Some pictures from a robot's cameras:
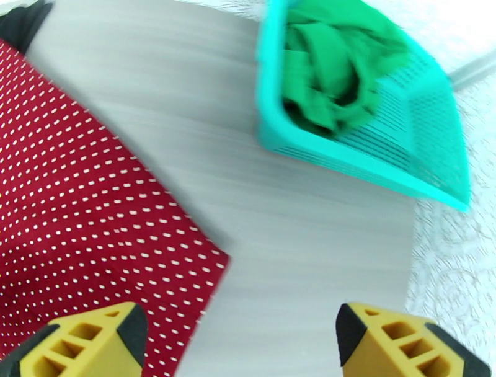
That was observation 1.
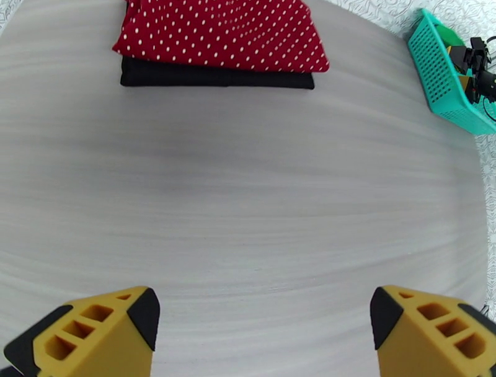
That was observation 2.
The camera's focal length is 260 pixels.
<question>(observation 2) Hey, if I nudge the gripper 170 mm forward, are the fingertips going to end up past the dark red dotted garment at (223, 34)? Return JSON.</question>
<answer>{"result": false}</answer>
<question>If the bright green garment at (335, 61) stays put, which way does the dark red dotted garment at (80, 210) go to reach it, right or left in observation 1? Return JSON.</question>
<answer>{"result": "right"}</answer>
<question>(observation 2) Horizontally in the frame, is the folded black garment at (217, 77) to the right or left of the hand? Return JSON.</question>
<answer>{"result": "left"}</answer>
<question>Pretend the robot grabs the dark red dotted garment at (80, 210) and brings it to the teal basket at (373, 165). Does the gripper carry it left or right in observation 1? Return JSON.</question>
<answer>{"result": "right"}</answer>
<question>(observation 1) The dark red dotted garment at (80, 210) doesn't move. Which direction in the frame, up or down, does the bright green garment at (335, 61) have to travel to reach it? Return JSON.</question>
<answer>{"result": "down"}</answer>
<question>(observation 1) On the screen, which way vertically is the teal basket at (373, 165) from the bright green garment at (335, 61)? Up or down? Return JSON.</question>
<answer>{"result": "down"}</answer>
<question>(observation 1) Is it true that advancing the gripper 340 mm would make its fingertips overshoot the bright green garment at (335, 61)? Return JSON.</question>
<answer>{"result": true}</answer>
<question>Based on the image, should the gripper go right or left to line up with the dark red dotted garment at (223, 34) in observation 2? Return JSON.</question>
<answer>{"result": "left"}</answer>
